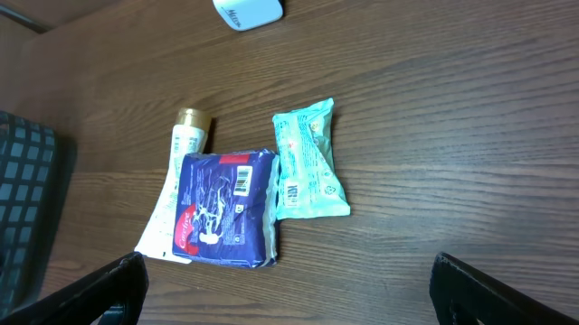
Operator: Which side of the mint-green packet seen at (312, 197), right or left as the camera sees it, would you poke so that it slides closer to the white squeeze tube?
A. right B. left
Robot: A
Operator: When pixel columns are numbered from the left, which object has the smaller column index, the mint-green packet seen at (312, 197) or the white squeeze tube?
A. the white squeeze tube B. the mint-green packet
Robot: A
